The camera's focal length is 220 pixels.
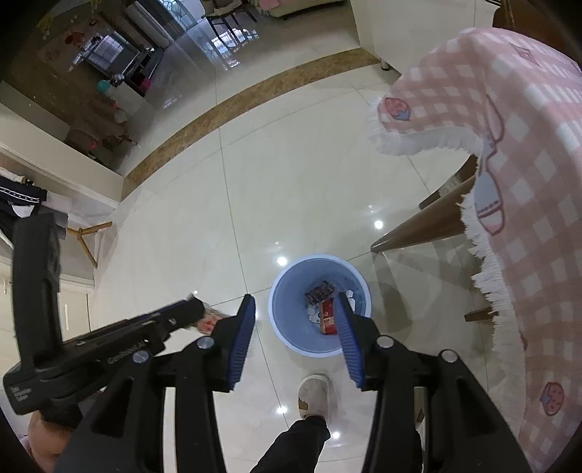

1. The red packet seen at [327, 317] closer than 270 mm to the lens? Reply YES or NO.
NO
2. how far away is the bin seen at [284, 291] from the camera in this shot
Approximately 585 mm
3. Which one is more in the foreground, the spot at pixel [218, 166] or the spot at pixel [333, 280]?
The spot at pixel [333, 280]
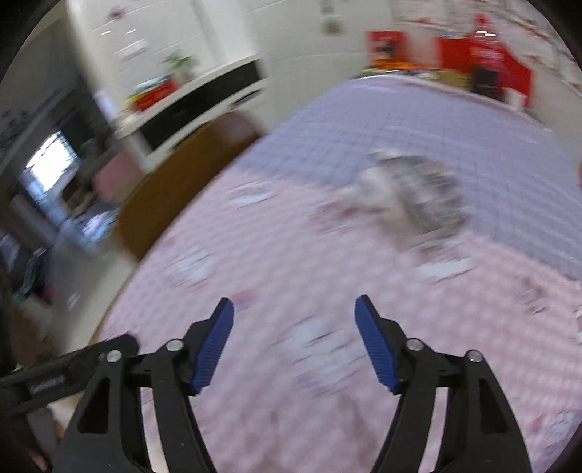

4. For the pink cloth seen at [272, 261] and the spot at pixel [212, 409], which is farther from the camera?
The pink cloth seen at [272, 261]
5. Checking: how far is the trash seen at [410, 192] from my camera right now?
Approximately 240 mm
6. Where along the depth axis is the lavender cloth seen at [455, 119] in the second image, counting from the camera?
Approximately 395 mm
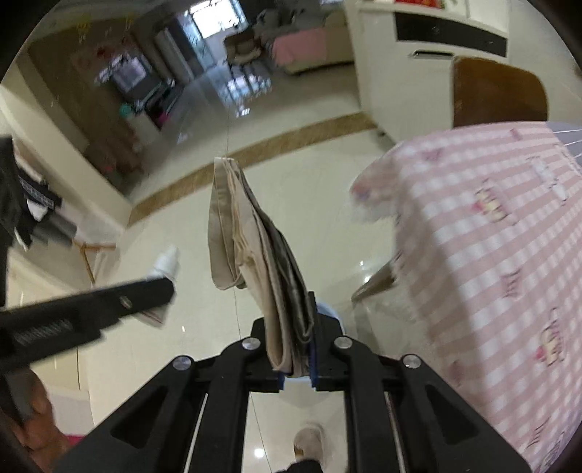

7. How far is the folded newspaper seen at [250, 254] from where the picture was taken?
Approximately 89 mm
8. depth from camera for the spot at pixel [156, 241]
Approximately 1321 mm
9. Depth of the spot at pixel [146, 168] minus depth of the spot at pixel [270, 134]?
Approximately 455 mm
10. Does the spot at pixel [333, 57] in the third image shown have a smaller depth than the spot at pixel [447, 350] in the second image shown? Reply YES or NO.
NO
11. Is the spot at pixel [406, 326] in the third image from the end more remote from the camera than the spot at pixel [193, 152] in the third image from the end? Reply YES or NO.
NO
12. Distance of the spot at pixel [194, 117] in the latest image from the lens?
Approximately 2274 mm
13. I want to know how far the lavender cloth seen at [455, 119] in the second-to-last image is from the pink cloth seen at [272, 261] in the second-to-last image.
Approximately 569 mm
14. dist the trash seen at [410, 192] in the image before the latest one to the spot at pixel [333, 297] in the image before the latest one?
Approximately 155 mm
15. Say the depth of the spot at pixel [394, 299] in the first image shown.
Approximately 672 mm
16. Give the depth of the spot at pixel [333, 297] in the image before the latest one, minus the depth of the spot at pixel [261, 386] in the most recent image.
173 mm
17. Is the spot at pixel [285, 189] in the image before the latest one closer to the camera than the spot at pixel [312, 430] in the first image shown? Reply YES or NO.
YES
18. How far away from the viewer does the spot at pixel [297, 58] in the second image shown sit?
Approximately 957 mm
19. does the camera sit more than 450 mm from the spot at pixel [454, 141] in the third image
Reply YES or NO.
NO
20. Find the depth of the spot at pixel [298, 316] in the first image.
Approximately 659 mm
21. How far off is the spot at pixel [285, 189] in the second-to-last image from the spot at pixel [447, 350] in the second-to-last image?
Approximately 323 mm
